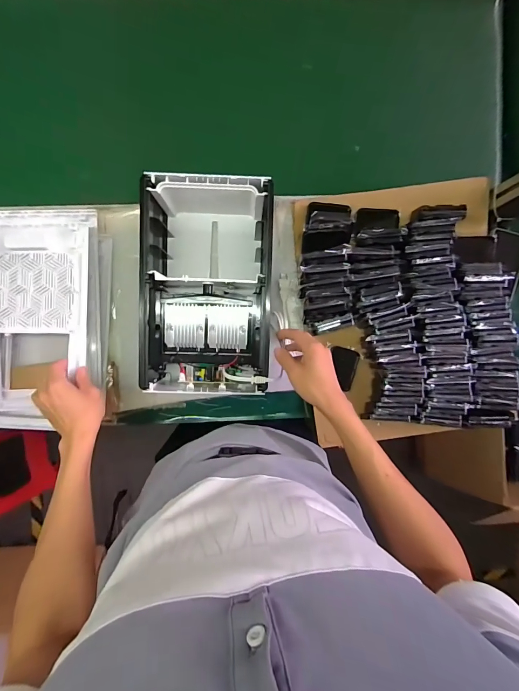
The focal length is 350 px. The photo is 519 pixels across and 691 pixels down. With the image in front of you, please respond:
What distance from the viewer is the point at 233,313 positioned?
23.30 inches

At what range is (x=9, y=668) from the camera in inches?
13.84

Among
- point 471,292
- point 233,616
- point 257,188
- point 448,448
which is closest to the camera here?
point 233,616

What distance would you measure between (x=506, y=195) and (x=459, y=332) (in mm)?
260

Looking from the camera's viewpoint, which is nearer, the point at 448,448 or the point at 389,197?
the point at 389,197

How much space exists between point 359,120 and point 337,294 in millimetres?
488

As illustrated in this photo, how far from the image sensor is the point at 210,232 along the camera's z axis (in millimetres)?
685

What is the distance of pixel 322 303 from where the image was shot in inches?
25.36

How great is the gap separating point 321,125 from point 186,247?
0.496 meters

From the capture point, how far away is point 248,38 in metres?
0.816

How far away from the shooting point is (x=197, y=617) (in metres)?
0.221

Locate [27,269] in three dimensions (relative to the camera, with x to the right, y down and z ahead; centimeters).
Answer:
(-40.0, -13.1, 60.1)

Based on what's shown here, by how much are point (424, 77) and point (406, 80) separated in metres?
0.039

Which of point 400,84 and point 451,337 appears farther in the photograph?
point 400,84

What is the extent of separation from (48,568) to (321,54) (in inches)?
43.14

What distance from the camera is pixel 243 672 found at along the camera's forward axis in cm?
18.5

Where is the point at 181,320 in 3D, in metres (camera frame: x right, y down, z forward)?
(-0.132, -0.041, 0.588)

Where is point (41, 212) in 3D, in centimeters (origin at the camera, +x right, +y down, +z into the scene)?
(-40.4, -24.8, 64.7)

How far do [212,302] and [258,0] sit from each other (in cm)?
72.7

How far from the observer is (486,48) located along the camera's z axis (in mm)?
671

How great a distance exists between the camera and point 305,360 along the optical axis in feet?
1.693

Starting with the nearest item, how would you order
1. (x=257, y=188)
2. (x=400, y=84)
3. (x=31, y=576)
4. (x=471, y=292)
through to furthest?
(x=31, y=576)
(x=257, y=188)
(x=471, y=292)
(x=400, y=84)
